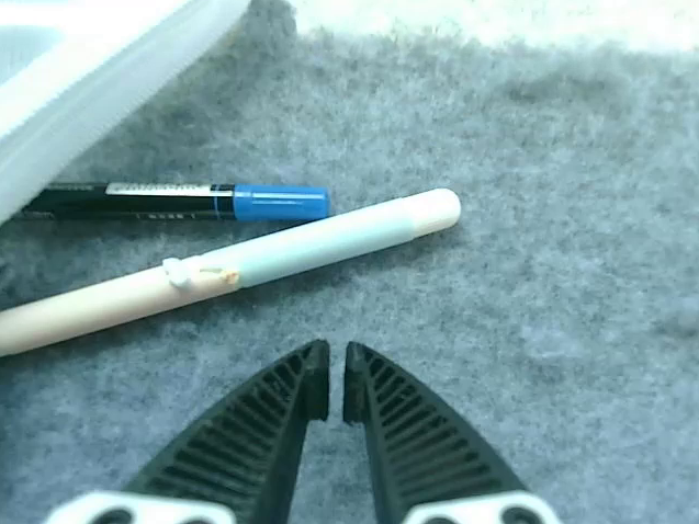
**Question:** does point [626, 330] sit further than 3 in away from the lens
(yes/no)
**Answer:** yes

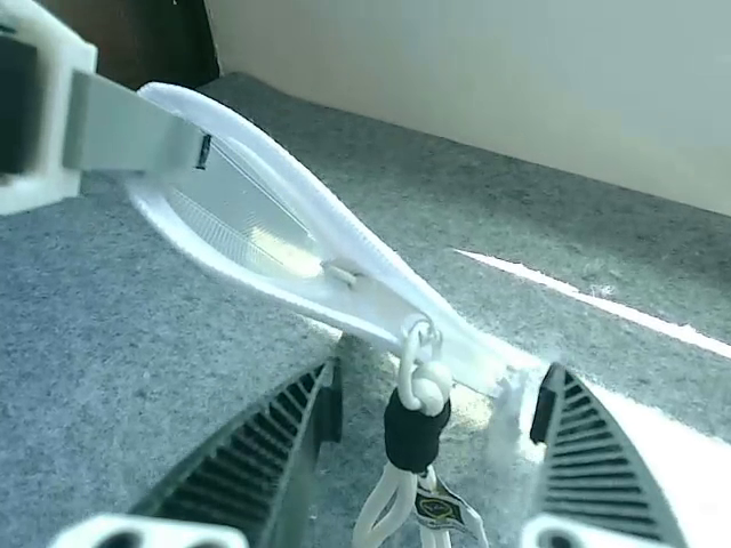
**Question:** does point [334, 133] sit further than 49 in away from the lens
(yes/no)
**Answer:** no

